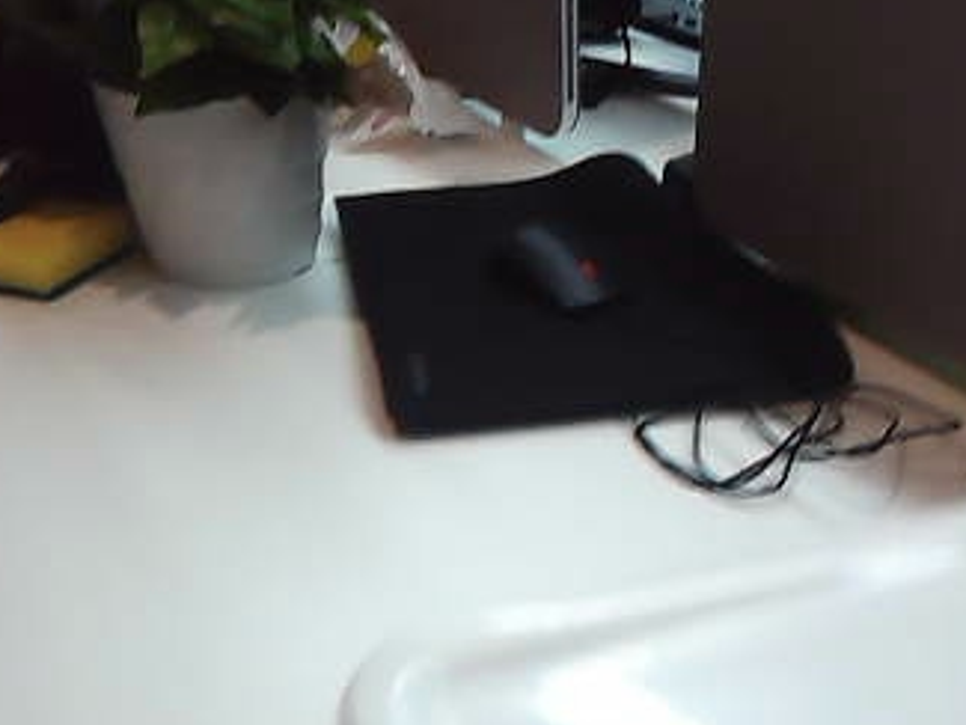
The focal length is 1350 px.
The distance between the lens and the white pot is 0.862 m.
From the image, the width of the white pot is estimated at 0.125 m.
